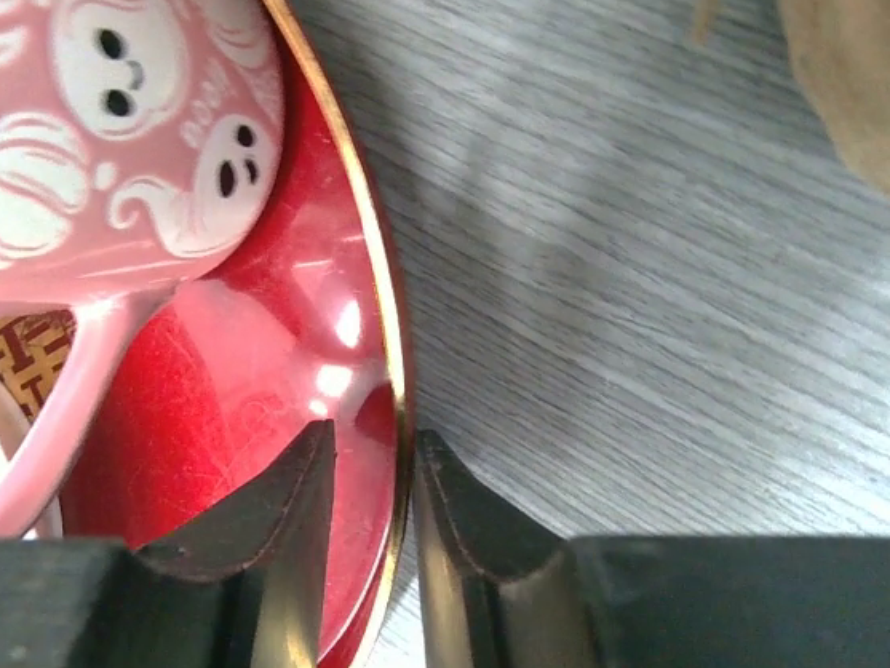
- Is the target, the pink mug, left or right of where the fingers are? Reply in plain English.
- To reach the pink mug, the hand has to go left.
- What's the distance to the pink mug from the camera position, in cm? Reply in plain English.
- The pink mug is at a depth of 9.2 cm.
